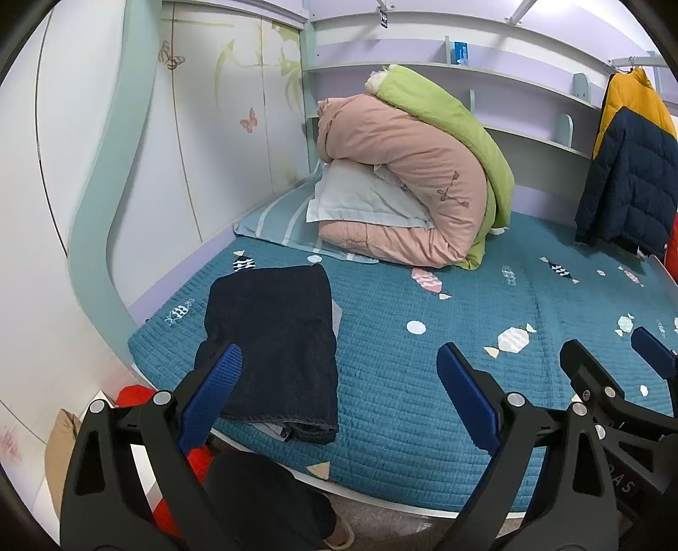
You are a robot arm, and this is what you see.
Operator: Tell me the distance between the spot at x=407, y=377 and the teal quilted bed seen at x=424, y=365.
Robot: ~0.043 m
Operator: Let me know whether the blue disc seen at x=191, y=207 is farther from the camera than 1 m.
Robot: no blue disc in this image
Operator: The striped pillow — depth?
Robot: ~0.816 m
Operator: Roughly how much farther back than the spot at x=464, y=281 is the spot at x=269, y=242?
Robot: ~0.179 m
